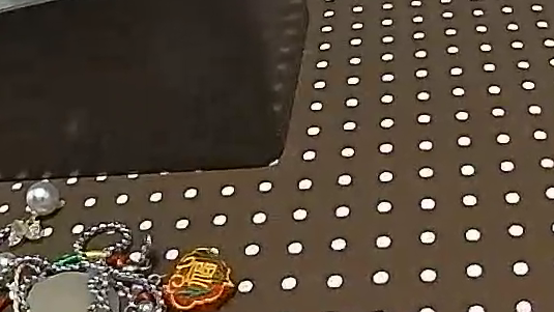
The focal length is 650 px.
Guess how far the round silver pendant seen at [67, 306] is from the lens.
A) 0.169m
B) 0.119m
A) 0.169m

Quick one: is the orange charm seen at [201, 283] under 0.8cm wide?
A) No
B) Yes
A) No

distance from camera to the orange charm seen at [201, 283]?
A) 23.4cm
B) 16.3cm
B) 16.3cm

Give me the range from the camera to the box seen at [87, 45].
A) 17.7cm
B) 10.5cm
A) 17.7cm

